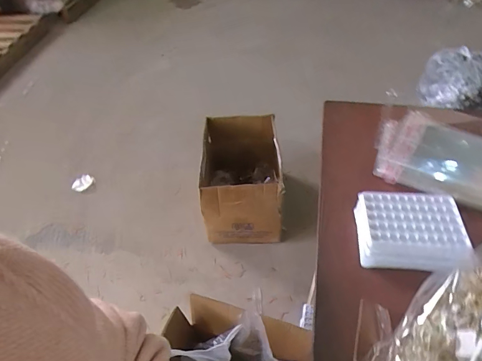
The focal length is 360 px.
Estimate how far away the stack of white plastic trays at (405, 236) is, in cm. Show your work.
Edges: (356, 230), (468, 234)
Real size: about 15.1 cm
Size in the image = sqrt((468 - 356)^2 + (234 - 230)^2) = 112 px
Distance = focal length * real size / size in the image = 360 * 15.1 / 112 = 48.5 cm
